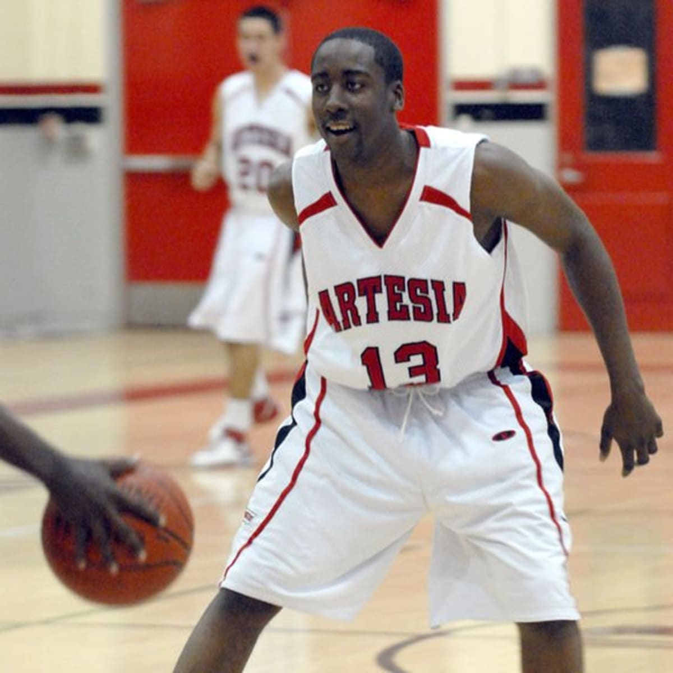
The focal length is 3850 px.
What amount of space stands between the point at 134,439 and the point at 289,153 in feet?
5.93

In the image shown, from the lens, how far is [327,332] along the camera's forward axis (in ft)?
27.7

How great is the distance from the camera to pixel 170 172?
30578 millimetres

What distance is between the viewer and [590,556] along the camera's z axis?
13.0 metres

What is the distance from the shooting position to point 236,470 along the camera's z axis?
17219 millimetres

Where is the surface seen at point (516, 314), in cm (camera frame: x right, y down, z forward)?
(39, -5, 842)

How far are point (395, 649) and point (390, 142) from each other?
2.59 metres

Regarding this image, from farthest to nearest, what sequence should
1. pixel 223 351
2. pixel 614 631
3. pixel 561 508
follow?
1. pixel 223 351
2. pixel 614 631
3. pixel 561 508

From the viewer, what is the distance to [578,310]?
28437 mm

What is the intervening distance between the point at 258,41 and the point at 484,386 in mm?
9600

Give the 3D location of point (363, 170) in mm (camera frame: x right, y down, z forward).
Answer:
(58, -353, 8180)

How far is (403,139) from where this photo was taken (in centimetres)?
829

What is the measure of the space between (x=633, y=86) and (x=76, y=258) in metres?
5.59

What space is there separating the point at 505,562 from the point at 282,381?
1575 centimetres

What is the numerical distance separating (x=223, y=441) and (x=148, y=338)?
12.1 m

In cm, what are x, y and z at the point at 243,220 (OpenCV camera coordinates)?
(-44, -55, 1814)

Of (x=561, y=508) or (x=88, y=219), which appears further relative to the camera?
(x=88, y=219)

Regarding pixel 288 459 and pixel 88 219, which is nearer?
pixel 288 459

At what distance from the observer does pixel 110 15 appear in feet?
100

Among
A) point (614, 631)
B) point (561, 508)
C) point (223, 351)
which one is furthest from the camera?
point (223, 351)

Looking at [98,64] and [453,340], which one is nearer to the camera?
[453,340]

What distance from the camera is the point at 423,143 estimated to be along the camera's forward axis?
8273 millimetres

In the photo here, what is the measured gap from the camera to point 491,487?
26.4 ft
